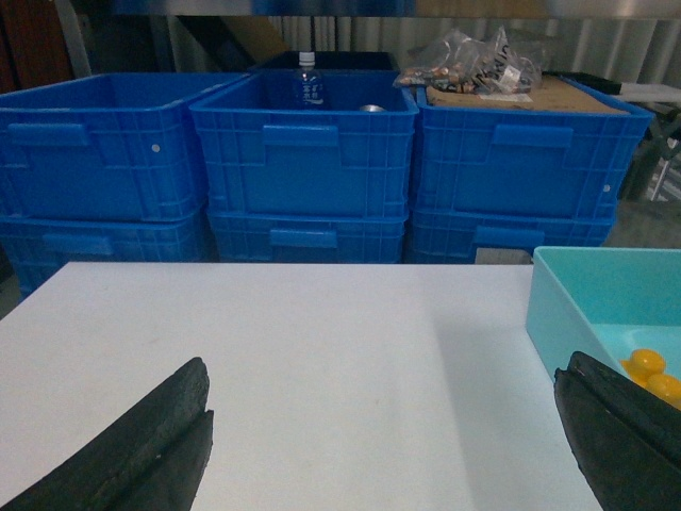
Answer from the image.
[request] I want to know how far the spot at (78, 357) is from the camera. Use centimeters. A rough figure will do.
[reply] 46 cm, roughly.
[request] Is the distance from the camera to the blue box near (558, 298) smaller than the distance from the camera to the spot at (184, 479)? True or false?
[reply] false
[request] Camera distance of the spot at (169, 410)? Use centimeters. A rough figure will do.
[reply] Approximately 8 cm.
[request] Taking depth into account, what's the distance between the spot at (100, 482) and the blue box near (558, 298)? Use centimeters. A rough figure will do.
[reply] approx 41 cm
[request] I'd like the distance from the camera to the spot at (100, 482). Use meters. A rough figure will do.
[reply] The camera is 0.06 m from the spot at (100, 482).
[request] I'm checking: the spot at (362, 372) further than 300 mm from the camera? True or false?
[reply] true
